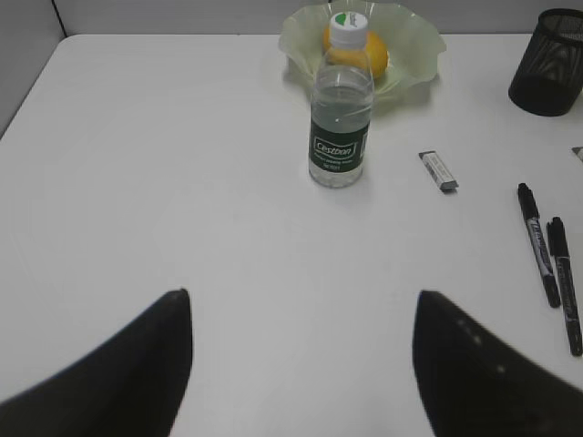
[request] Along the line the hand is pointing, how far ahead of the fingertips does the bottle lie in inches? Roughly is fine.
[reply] Roughly 12 in
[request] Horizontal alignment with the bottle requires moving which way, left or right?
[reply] Right
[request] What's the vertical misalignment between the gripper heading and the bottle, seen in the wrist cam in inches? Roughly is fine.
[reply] Up 1 in
